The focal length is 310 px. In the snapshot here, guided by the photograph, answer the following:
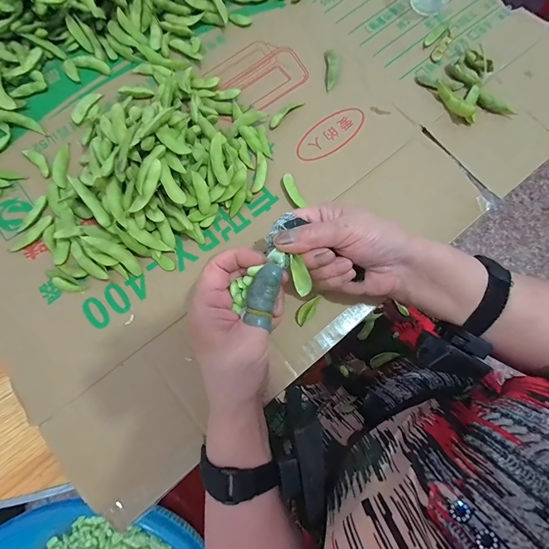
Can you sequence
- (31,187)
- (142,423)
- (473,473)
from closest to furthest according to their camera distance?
(473,473), (142,423), (31,187)

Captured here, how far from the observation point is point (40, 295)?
0.31m

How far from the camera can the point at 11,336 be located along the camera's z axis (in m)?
0.29

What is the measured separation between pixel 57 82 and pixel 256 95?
23.7 cm

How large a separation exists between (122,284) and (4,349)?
118mm

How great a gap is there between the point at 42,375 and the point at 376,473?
0.31 meters

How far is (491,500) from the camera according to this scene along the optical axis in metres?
0.19

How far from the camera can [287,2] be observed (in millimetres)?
405

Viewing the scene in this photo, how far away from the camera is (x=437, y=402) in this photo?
13.49 inches

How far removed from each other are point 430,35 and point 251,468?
51.1 centimetres

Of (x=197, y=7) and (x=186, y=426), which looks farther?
(x=197, y=7)

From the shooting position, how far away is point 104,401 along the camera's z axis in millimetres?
285

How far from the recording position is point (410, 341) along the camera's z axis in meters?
0.48

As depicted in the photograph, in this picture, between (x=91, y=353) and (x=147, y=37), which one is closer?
(x=91, y=353)

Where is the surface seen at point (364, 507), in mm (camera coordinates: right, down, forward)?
(67, 173, 232)

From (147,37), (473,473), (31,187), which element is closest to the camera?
(473,473)

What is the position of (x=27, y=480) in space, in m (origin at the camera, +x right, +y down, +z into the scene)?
(-0.219, 0.183, 0.276)

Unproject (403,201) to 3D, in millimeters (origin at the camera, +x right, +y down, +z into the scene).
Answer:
(156, -89, 376)

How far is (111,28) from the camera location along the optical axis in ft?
1.24

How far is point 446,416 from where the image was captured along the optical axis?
0.29 m

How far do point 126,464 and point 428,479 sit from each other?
252 mm

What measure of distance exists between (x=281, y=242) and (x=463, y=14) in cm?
40.6
